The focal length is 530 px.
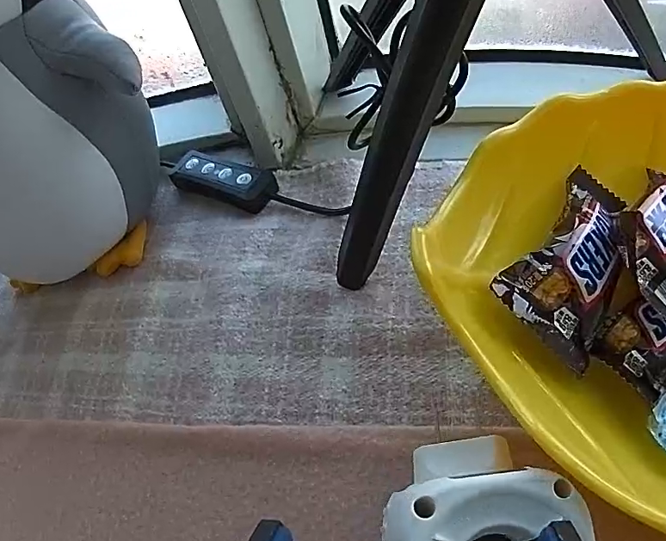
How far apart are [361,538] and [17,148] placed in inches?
8.68

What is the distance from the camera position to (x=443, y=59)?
0.538 feet

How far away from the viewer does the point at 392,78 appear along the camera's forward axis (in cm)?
17.6

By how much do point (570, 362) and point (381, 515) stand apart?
0.081 metres

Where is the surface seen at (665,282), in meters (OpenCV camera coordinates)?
(0.111, -0.001, 0.155)

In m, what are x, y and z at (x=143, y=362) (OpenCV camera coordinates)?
(-0.088, 0.038, 0.233)

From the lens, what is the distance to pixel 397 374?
0.196 m

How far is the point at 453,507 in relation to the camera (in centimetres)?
11.7

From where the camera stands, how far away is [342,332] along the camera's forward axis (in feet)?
0.702

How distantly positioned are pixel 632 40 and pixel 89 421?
0.310 meters

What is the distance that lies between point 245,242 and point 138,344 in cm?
7.1

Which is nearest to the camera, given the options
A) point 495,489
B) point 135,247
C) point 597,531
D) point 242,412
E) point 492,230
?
point 495,489

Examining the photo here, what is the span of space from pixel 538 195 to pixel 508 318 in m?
0.062

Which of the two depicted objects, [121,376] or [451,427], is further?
[121,376]

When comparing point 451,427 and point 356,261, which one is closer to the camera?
point 451,427

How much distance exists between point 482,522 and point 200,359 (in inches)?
5.67

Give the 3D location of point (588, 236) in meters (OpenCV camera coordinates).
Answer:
(0.088, -0.015, 0.171)

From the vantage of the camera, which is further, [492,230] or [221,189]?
[221,189]

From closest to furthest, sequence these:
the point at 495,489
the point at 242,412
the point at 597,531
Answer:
1. the point at 495,489
2. the point at 597,531
3. the point at 242,412

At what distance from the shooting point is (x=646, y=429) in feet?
0.475

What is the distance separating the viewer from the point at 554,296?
163mm

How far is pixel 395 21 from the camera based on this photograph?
216mm

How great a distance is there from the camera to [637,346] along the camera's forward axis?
15.4 cm
